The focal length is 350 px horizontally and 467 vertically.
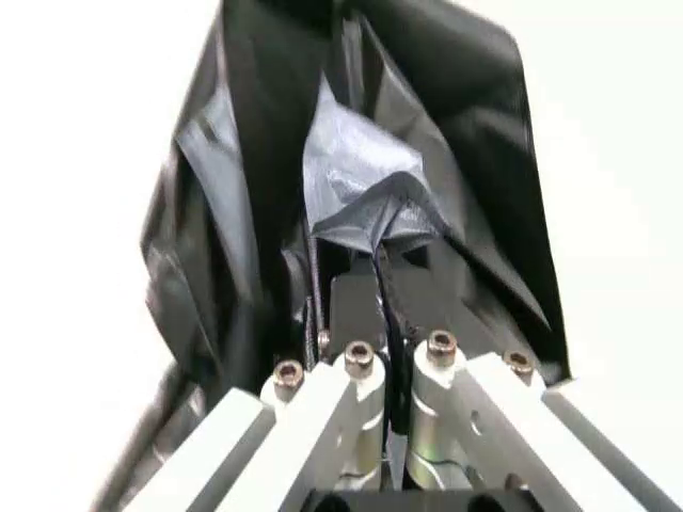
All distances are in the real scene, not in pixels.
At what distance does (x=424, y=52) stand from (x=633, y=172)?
164 mm

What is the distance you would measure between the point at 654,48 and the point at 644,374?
0.560ft

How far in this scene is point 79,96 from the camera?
0.332 m

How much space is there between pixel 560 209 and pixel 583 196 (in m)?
0.015

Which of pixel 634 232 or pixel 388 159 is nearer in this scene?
pixel 388 159

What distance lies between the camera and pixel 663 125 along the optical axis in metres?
0.218

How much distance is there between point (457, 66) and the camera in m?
0.177

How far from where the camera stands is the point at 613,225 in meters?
0.238

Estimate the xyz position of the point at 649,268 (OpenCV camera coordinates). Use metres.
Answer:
(0.218, 0.004, 0.238)

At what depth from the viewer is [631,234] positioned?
236 millimetres

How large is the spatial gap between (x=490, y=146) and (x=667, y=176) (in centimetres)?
14.6

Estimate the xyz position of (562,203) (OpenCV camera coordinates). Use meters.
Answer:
(0.161, -0.030, 0.243)

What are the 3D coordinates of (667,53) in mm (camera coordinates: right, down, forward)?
(204, -95, 210)

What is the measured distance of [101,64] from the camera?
31.8 centimetres

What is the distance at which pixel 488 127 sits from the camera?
0.176m

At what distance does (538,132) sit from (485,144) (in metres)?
0.090

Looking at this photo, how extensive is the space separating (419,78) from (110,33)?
28.9 cm

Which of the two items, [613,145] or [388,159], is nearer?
[388,159]

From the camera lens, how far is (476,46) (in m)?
0.172

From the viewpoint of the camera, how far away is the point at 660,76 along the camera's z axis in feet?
0.700

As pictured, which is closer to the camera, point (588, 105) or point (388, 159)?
point (388, 159)
